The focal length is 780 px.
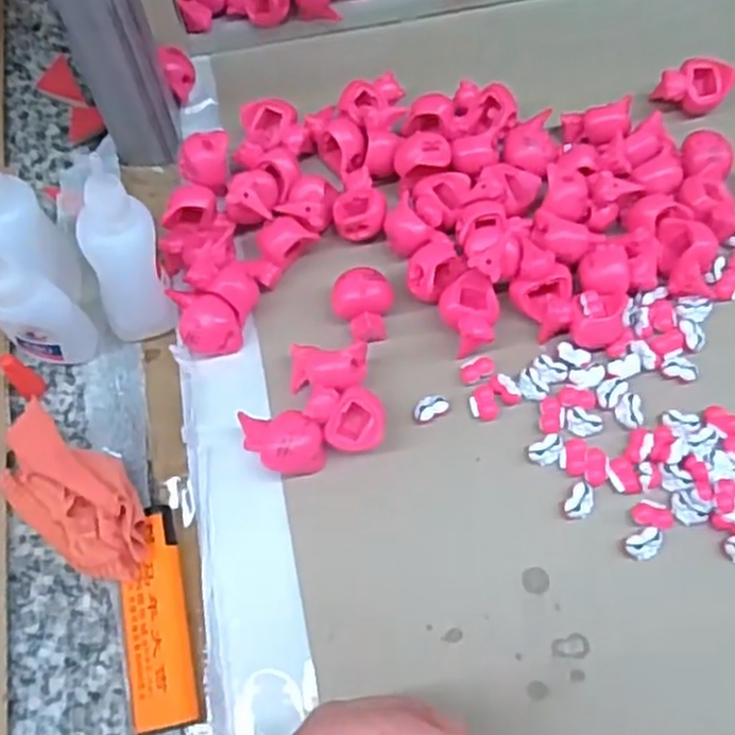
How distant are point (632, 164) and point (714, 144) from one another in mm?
38

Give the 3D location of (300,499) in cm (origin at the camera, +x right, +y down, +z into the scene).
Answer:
(-2.7, 5.3, 31.2)

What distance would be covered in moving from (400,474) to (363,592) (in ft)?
0.16

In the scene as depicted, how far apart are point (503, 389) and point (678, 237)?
10.2 centimetres

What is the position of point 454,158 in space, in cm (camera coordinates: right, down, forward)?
(4.0, -9.6, 35.9)

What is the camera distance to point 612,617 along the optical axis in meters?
0.29

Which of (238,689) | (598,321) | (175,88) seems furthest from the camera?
(175,88)

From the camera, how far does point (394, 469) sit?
316mm

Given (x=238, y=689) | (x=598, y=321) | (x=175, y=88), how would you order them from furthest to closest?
(x=175, y=88), (x=598, y=321), (x=238, y=689)

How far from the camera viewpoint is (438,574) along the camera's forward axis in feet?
0.99

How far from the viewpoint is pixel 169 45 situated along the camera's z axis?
1.265ft

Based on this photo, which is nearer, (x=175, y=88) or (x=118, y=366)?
(x=118, y=366)

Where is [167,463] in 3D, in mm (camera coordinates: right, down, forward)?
(-83, 40, 323)

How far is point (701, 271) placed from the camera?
1.069 feet

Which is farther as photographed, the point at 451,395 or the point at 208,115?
the point at 208,115

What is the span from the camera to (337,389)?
31.0 cm

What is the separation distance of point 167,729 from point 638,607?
0.18m

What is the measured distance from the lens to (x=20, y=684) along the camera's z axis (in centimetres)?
29.1

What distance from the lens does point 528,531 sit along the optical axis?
0.30m

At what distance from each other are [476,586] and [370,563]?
42 millimetres

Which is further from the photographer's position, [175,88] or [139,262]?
[175,88]

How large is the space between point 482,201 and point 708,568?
176 millimetres

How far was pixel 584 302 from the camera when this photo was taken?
324 mm
